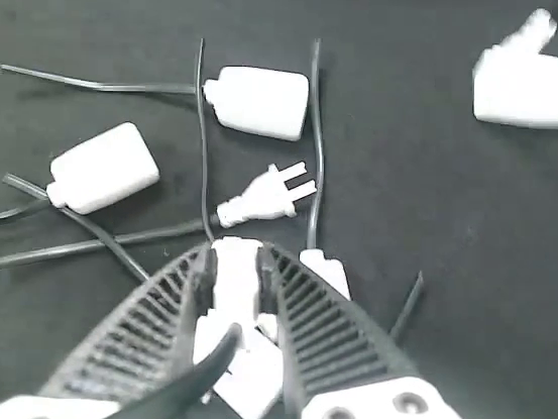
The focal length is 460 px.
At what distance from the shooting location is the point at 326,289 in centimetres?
10.9

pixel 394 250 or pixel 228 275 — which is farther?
pixel 394 250

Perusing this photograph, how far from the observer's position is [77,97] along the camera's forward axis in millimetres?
282

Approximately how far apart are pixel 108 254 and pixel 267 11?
0.605 ft

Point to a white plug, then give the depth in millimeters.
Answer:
(236, 283), 120 millimeters

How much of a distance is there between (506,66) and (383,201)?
96 mm

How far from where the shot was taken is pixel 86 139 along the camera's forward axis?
27.0 centimetres

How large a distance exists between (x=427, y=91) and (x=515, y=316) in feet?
0.431

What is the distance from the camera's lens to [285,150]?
260 millimetres

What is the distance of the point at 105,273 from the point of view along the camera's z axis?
239 mm

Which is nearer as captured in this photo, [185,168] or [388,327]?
[388,327]

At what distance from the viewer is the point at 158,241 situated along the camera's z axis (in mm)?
243

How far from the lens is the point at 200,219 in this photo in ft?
0.810

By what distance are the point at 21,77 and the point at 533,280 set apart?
0.319 m

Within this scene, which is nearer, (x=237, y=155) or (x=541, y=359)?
(x=541, y=359)

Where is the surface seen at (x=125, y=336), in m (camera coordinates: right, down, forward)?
(-0.031, 0.026, 0.093)

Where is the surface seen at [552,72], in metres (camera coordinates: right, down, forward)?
(0.144, -0.072, 0.244)

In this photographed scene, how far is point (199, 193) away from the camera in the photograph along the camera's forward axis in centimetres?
25.3

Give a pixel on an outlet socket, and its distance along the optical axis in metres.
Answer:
[244,370], 0.199 metres
